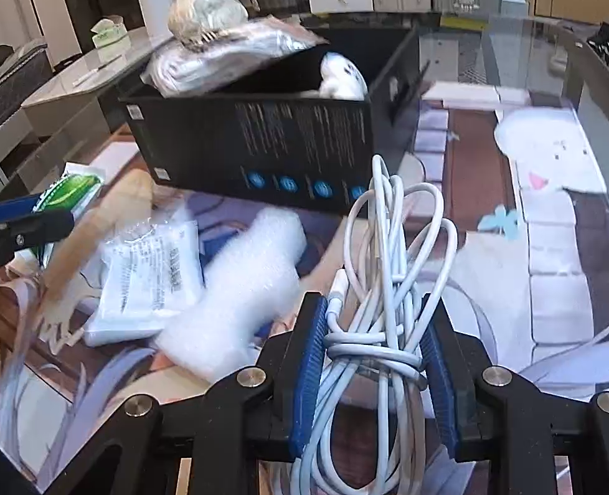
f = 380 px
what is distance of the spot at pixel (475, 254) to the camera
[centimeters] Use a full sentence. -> The estimated depth of the spot at pixel (475, 254) from the camera is 17.9 cm.
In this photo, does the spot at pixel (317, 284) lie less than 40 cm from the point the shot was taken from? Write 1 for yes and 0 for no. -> 1
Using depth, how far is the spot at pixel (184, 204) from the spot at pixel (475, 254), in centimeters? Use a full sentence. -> The estimated distance from the spot at pixel (475, 254) to the spot at pixel (184, 204) is 18.8 cm.
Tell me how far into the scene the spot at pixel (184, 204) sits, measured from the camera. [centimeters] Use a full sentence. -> The spot at pixel (184, 204) has a depth from the camera of 25.4 cm.
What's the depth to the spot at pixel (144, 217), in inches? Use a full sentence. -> Along the camera's viewing axis, the spot at pixel (144, 217) is 10.0 in out.
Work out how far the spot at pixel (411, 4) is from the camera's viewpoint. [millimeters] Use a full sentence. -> The spot at pixel (411, 4) is at a depth of 1561 mm.
